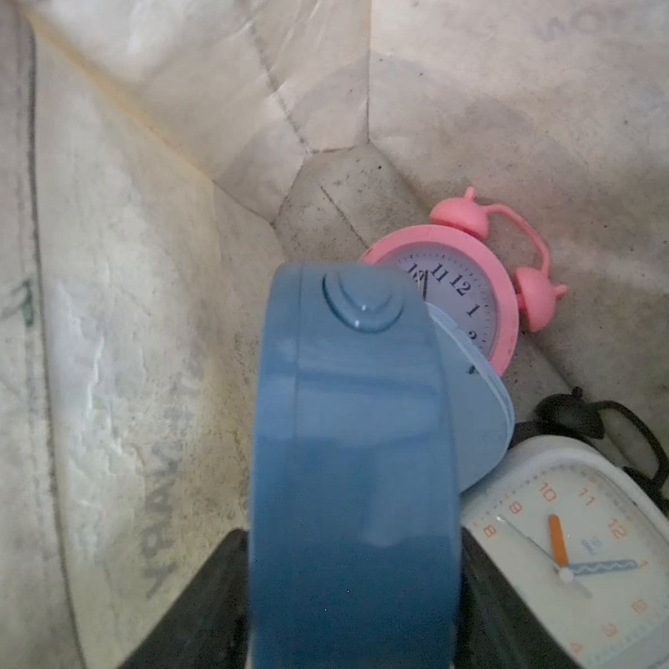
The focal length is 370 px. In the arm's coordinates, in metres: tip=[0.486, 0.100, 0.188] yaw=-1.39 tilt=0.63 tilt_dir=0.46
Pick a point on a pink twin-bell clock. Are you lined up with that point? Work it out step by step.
Pink twin-bell clock: pixel (454, 289)
Going straight down, the gripper lands at: (349, 546)
Gap right in the picture ≈ 0.038 m
Gap up in the picture ≈ 0.092 m
Picture right, in the arm's axes = (cos(yaw), sin(yaw)) = (cos(-1.39), sin(-1.39)) = (0.180, -0.984)
Picture up, in the arm's axes = (-sin(yaw), cos(yaw)) = (0.984, 0.180)
Move = gap right × picture right + gap up × picture up = 0.038 × (0.180, -0.984) + 0.092 × (0.984, 0.180) = (0.097, -0.021) m
New position = tip + move = (0.486, 0.100) + (0.097, -0.021) = (0.583, 0.079) m
Distance to move = √(0.097² + (-0.021)²) = 0.099 m
Lined up (within 0.02 m)? 0.099 ≥ 0.02, so no
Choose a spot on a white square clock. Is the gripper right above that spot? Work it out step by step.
White square clock: pixel (593, 556)
Going straight down, the gripper lands at: (349, 546)
Gap right in the picture ≈ 0.091 m
Gap up in the picture ≈ -0.029 m
Picture right, in the arm's axes = (cos(yaw), sin(yaw)) = (cos(-1.39), sin(-1.39)) = (0.180, -0.984)
Picture up, in the arm's axes = (-sin(yaw), cos(yaw)) = (0.984, 0.180)
Move = gap right × picture right + gap up × picture up = 0.091 × (0.180, -0.984) + (-0.029) × (0.984, 0.180) = (-0.012, -0.095) m
New position = tip + move = (0.486, 0.100) + (-0.012, -0.095) = (0.474, 0.005) m
Distance to move = √((-0.012)² + (-0.095)²) = 0.096 m
Lined up (within 0.02 m)? 0.096 ≥ 0.02, so no
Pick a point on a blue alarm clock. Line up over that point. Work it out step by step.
Blue alarm clock: pixel (344, 464)
Going straight down, the gripper lands at: (349, 546)
Gap right in the picture ≈ 0.004 m
Gap up in the picture ≈ 0.025 m
Picture right, in the arm's axes = (cos(yaw), sin(yaw)) = (cos(-1.39), sin(-1.39)) = (0.180, -0.984)
Picture up, in the arm's axes = (-sin(yaw), cos(yaw)) = (0.984, 0.180)
Move = gap right × picture right + gap up × picture up = 0.004 × (0.180, -0.984) + 0.025 × (0.984, 0.180) = (0.025, 0.001) m
New position = tip + move = (0.486, 0.100) + (0.025, 0.001) = (0.511, 0.101) m
Distance to move = √(0.025² + 0.001²) = 0.025 m
Lined up before moving (within 0.02 m)? 0.025 ≥ 0.02, so no
